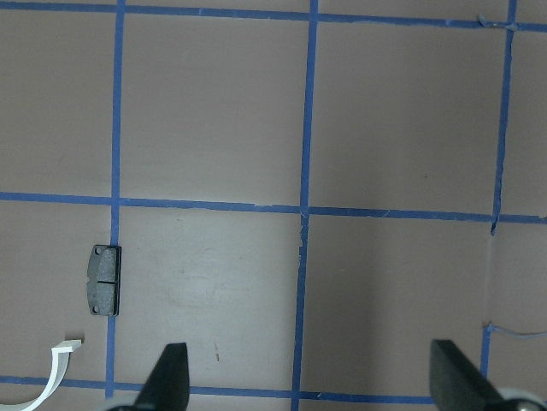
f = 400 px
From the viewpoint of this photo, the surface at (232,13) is 492 millimetres away.
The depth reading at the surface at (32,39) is 495 millimetres.
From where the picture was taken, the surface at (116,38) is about 495 millimetres away.
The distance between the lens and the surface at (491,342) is 509 millimetres.
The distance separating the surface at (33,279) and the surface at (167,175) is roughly 218 millimetres.
